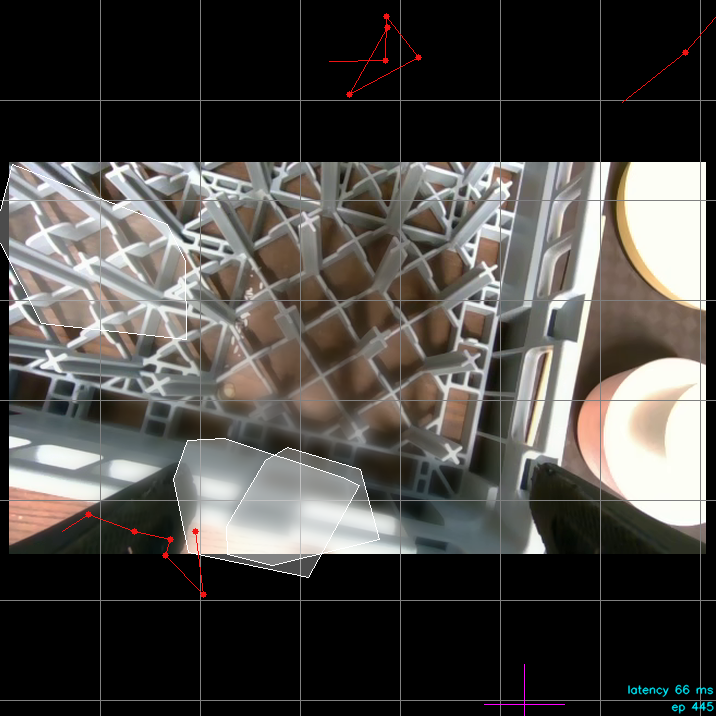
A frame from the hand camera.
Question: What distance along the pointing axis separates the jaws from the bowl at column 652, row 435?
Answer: 10.9 cm.

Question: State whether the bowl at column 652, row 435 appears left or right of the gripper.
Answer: Right.

